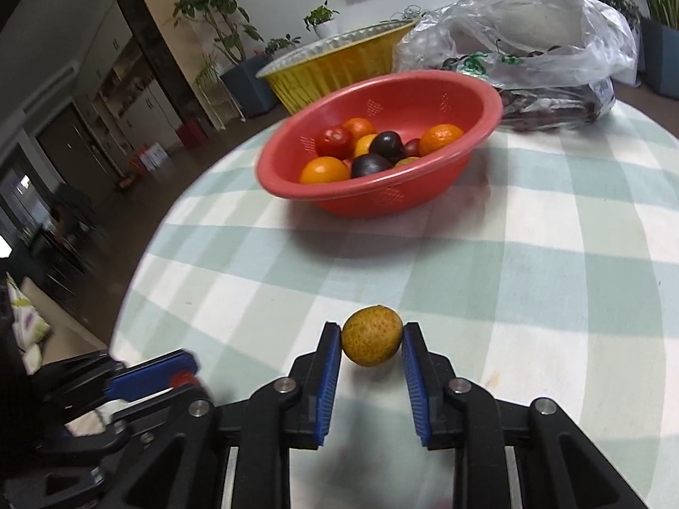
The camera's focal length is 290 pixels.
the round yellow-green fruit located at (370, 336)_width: 1.0 inches
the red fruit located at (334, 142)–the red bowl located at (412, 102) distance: 4.3 inches
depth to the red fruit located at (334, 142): 8.1 inches
